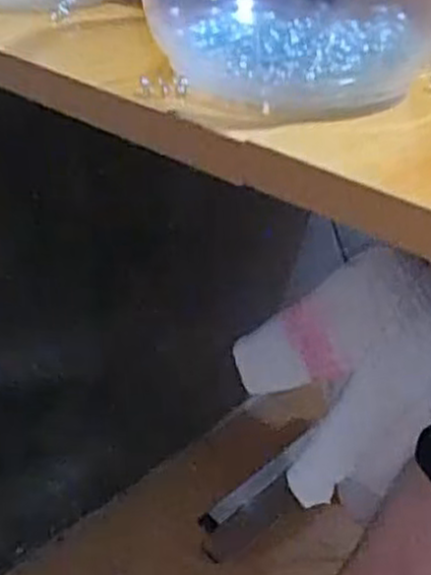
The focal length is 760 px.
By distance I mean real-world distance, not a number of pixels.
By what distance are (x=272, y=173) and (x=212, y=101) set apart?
0.144ft

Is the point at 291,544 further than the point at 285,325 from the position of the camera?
Yes

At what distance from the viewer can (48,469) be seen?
0.691 metres

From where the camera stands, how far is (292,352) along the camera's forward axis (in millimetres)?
427

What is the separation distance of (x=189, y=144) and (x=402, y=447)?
0.781 feet

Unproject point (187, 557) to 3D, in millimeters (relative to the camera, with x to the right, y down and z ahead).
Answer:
(-28, 262, 714)

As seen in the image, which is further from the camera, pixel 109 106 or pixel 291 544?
pixel 291 544

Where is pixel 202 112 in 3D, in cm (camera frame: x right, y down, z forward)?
(-0.4, -5.8, 26.9)

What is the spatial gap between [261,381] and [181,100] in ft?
0.684

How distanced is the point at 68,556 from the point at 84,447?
10.9 centimetres

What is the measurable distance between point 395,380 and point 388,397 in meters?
0.011

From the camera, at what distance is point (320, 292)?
415 millimetres

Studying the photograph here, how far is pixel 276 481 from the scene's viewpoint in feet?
2.182

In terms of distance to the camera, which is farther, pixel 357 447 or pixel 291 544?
pixel 291 544

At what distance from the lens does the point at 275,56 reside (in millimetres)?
265

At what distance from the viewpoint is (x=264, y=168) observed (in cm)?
24.3

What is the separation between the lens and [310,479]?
44.6cm

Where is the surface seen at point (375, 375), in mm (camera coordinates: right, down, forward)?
(89, 49, 412)

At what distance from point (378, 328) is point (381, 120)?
0.526ft

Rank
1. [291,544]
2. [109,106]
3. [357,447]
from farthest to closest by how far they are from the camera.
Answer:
[291,544]
[357,447]
[109,106]

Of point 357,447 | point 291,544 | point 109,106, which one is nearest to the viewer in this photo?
point 109,106

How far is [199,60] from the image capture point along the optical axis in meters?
0.277

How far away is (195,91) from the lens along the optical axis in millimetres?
272
